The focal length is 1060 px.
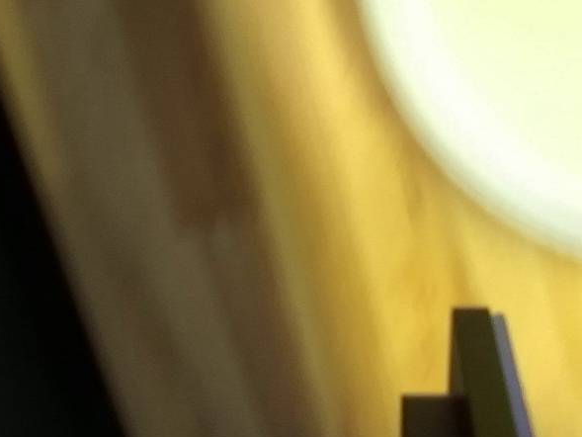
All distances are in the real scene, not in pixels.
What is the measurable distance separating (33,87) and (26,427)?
22.4 centimetres

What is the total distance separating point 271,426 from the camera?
450 mm

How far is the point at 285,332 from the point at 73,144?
0.11 m

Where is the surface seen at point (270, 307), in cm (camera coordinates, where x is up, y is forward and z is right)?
(-3.7, 43.4, -0.8)

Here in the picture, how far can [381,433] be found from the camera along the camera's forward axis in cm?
44.4

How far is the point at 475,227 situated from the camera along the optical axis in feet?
1.35

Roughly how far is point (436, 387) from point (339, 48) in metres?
0.14

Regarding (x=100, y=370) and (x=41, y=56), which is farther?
(x=100, y=370)

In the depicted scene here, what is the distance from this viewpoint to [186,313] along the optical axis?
439 millimetres

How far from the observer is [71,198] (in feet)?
1.41

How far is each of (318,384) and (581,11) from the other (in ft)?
0.59

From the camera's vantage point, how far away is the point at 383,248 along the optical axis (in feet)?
1.38

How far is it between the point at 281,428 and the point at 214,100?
14.1 cm

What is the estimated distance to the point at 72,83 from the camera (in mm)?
417

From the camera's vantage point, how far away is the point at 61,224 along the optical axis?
435 mm

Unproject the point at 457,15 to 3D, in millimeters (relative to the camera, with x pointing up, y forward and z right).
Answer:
(72, 387, 60)

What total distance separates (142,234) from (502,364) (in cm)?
31.9

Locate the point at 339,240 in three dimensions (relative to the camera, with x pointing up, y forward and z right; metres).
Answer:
(-0.009, 0.421, 0.020)

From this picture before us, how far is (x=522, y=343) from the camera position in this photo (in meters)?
0.42

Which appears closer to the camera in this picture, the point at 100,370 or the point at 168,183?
the point at 168,183
